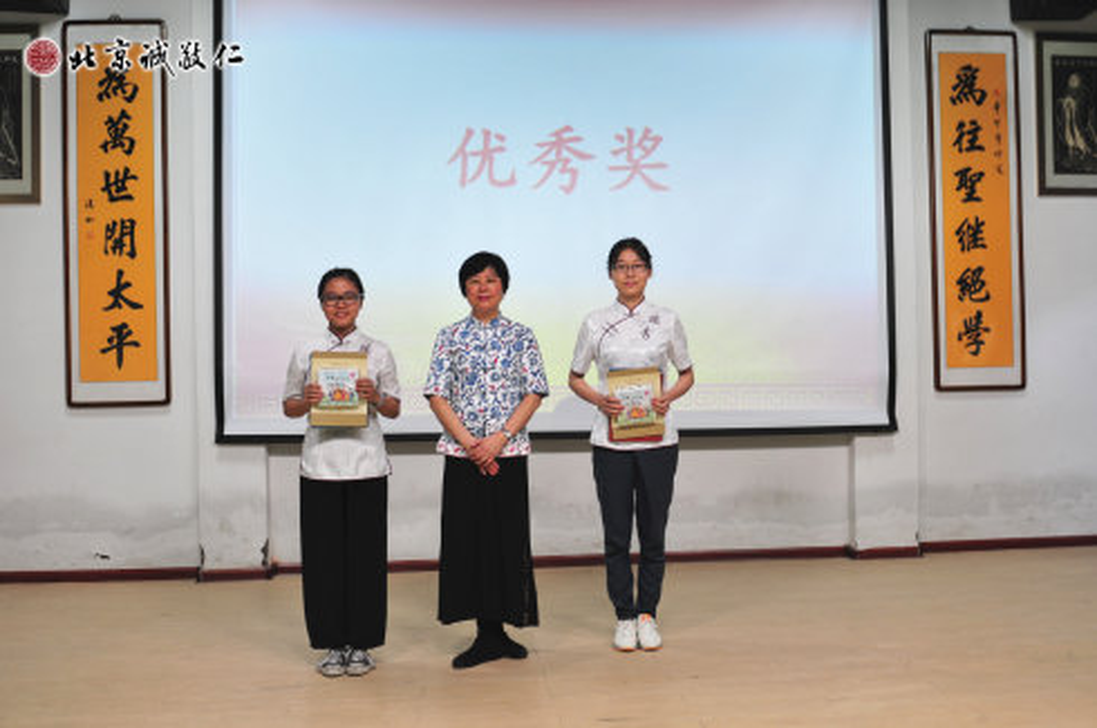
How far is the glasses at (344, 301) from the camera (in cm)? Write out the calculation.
Edge pixels: (319, 300), (364, 299)
Physical size ≈ 16.8 cm
Apparent size = sqrt((364 - 319)^2 + (300 - 299)^2) = 45 px
Focal length ≈ 1100 px
Distance = focal length * physical size / apparent size = 1100 * 16.8 / 45 = 410.7 cm
